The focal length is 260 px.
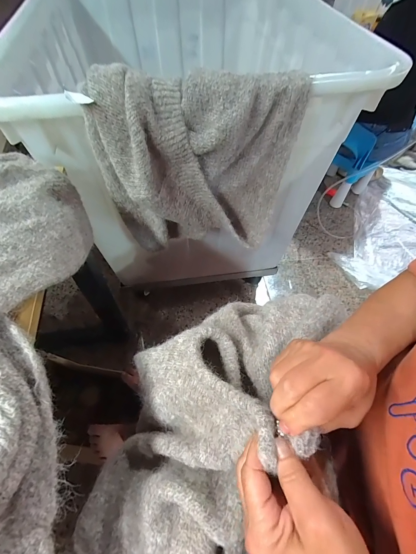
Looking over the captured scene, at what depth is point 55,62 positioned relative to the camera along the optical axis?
698mm

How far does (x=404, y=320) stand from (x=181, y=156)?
1.260 feet

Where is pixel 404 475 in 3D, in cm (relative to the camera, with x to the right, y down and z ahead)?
(14.9, 15.1, 19.9)

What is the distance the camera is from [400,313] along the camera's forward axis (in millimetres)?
276

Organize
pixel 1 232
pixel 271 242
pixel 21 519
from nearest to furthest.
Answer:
pixel 21 519, pixel 1 232, pixel 271 242

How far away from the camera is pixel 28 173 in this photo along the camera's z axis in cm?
38.6

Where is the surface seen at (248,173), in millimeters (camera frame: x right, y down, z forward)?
(78, -202, 510)

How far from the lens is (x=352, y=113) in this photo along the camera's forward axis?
48.3cm

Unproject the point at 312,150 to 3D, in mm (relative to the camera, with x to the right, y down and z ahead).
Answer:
(228, -276, 569)

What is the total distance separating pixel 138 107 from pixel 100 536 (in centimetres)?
54.5

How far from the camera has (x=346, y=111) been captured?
478mm

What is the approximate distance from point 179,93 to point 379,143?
1200mm

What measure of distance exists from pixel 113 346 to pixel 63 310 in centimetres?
28.1

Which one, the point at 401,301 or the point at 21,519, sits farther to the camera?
the point at 401,301

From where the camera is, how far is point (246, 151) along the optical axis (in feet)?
1.590

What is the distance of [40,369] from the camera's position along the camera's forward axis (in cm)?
26.2

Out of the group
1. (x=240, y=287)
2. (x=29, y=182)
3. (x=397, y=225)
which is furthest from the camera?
(x=397, y=225)

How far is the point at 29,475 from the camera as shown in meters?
0.229

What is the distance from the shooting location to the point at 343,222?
1.398 m

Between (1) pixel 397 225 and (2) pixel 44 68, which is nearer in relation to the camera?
(2) pixel 44 68

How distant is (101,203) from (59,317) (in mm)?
634

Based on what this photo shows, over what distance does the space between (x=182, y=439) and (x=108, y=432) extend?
1.431 feet

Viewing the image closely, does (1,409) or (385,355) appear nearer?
(1,409)
